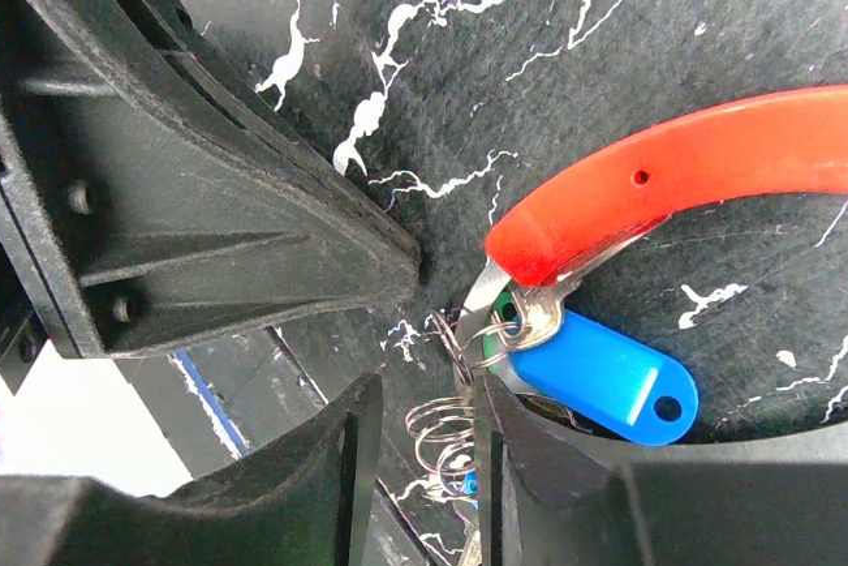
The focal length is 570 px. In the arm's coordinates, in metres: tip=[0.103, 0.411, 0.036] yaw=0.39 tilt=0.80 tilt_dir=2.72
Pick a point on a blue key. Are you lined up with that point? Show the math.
Blue key: pixel (601, 372)
Spot straight below the gripper: (460, 364)
Gap right in the image ≈ 0.043 m
Gap up in the image ≈ 0.009 m
Image right, in the arm's axes = (cos(yaw), sin(yaw)) = (cos(0.39), sin(0.39)) = (0.925, 0.380)
Image up, in the arm's axes = (-sin(yaw), cos(yaw)) = (-0.380, 0.925)
Move = gap right × image right + gap up × image up = 0.043 × (0.925, 0.380) + 0.009 × (-0.380, 0.925) = (0.036, 0.025) m
Goal = tip + move = (0.103, 0.411) + (0.036, 0.025) = (0.139, 0.436) m
Length of the move = √(0.036² + 0.025²) = 0.044 m
Lined up (within 0.02 m)? 0.044 ≥ 0.02, so no
